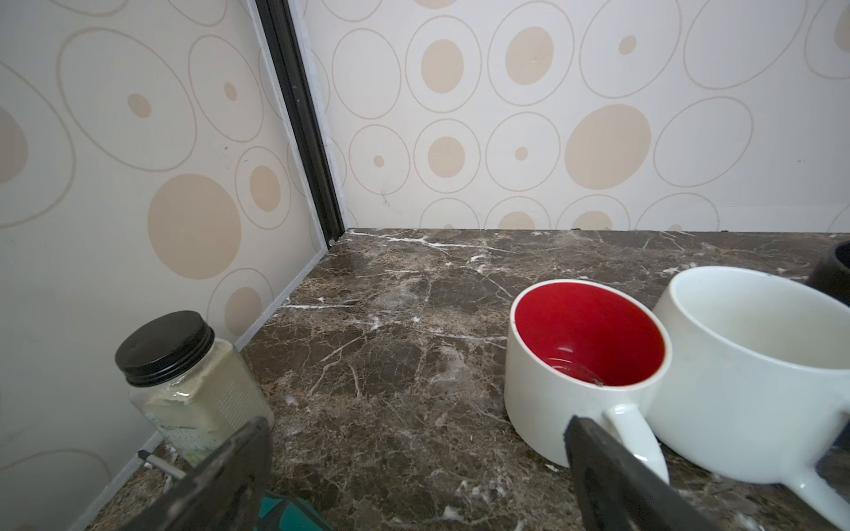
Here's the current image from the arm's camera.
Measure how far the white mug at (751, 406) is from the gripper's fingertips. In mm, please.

175 mm

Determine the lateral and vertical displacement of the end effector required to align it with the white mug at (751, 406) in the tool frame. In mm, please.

166 mm to the right; 37 mm down

